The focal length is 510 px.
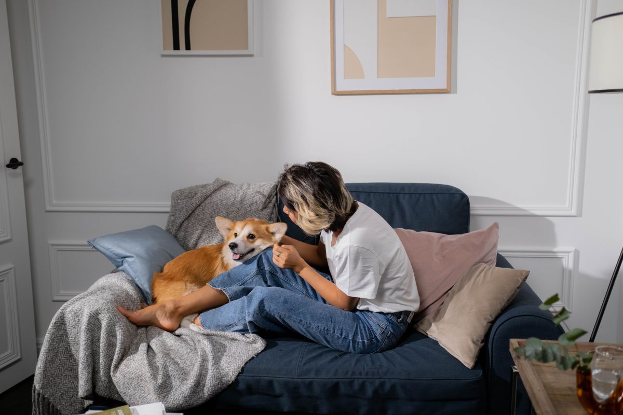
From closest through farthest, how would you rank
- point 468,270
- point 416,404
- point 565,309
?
1. point 565,309
2. point 416,404
3. point 468,270

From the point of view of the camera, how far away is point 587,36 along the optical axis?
7.52 ft

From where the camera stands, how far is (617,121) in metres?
2.33

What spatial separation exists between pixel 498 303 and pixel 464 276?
229 millimetres

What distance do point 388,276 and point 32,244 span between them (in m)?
1.98

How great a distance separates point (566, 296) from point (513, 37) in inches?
49.8

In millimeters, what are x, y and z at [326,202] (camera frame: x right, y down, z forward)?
(50, -18, 1654)

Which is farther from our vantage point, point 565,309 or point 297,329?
point 297,329

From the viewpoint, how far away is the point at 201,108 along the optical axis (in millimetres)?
2555

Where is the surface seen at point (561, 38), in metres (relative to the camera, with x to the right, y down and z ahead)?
(1.14, -0.77, 2.32)

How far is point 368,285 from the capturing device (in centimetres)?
166

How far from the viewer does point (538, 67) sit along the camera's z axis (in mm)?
2350

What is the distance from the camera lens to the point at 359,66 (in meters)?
2.42

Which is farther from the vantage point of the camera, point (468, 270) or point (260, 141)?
point (260, 141)

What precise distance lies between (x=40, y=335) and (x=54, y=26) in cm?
161

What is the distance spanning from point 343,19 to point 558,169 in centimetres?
123

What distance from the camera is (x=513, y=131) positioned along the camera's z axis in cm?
241

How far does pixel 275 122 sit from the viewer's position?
2.53m

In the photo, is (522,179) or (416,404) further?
(522,179)

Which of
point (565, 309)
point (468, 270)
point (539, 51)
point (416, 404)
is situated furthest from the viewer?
point (539, 51)

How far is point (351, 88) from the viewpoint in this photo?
8.01 ft

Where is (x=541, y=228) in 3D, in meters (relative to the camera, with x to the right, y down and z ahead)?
(1.11, 0.10, 2.46)

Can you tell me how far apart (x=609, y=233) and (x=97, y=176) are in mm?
2544
